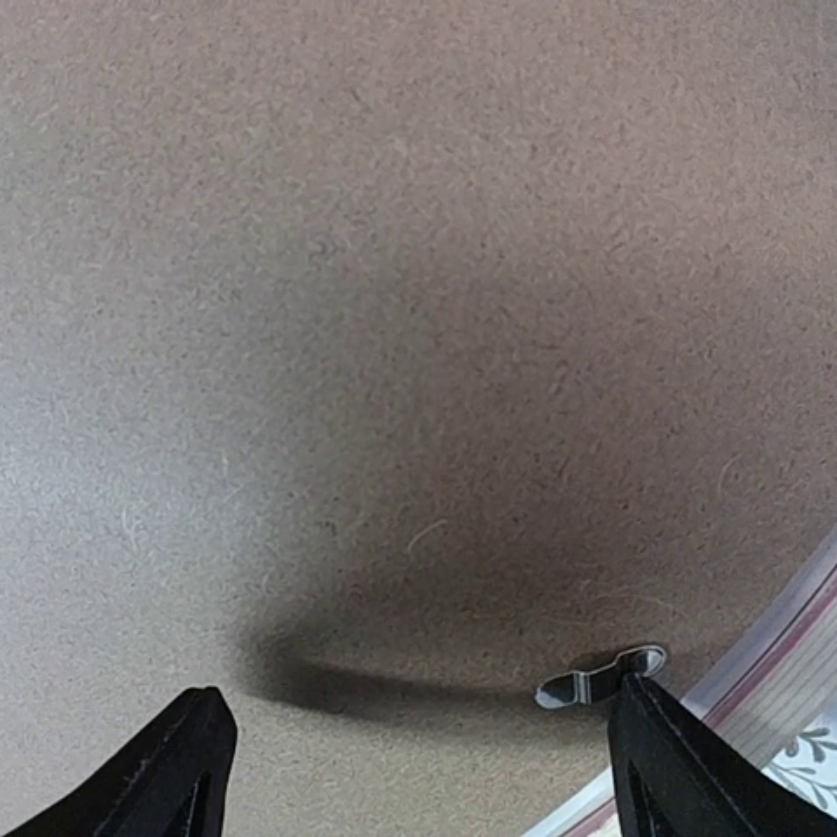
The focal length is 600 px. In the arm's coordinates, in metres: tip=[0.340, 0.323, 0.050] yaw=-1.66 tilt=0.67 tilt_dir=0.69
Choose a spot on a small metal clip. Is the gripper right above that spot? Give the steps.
Small metal clip: pixel (590, 684)
Where the gripper would land: (435, 704)
Gap right in the image: about 0.026 m
Gap up in the image: about 0.003 m
Image right, in the arm's axes = (cos(yaw), sin(yaw)) = (cos(-1.66), sin(-1.66)) = (-0.089, -0.996)
Image up, in the arm's axes = (-sin(yaw), cos(yaw)) = (0.996, -0.089)
Move = gap right * image right + gap up * image up = 0.026 * (-0.089, -0.996) + 0.003 * (0.996, -0.089) = (0.001, -0.026) m
Goal = tip + move = (0.340, 0.323) + (0.001, -0.026) = (0.341, 0.297) m
Length of the move = sqrt(0.001^2 + (-0.026)^2) = 0.026 m
Lined up (within 0.02 m)? 0.026 >= 0.02, so no
